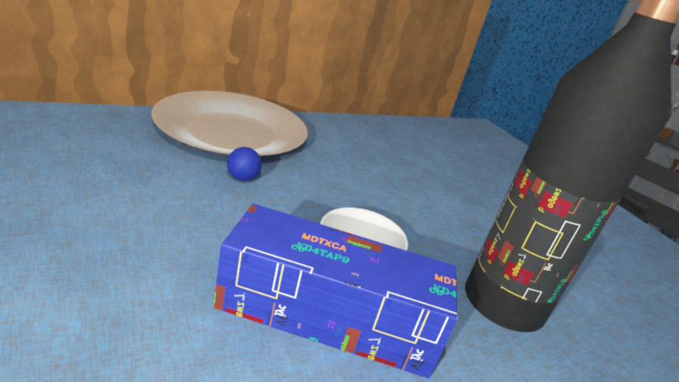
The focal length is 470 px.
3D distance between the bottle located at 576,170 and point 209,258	338 mm
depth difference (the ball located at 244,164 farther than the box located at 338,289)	201 mm
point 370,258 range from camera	399 mm
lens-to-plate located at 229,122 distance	728 mm
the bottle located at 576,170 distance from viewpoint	385 mm
